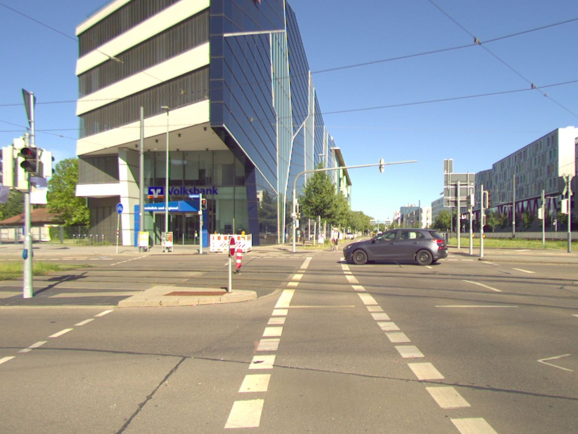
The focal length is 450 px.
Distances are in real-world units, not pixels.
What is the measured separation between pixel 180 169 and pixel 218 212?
4981mm

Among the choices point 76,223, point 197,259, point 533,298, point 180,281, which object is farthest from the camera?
point 76,223

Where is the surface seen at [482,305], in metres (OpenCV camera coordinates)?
(3.50, 1.56, 7.83)

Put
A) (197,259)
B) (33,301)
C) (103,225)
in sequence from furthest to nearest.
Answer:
(103,225) > (197,259) > (33,301)

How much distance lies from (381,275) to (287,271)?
3539 millimetres

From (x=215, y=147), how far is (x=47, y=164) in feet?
92.0

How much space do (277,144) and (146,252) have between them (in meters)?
20.1

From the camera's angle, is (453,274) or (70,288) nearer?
(70,288)

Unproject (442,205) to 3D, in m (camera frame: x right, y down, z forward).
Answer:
(10.47, -0.74, 29.68)

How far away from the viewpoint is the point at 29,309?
886cm

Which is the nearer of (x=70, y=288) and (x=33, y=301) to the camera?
(x=33, y=301)

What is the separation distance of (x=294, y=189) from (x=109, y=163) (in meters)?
21.7

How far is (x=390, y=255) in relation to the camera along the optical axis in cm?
1756

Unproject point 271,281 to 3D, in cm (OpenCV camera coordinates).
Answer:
(-48, 176, 1251)

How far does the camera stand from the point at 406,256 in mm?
17239

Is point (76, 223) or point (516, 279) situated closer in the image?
point (516, 279)

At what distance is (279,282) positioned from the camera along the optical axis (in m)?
12.6

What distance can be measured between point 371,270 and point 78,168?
3634 cm

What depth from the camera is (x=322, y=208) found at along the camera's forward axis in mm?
37451

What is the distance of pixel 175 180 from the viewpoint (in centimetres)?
4101

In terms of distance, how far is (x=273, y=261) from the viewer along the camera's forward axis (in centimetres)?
2139

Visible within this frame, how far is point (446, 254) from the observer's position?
16.5m

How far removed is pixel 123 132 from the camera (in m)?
37.7
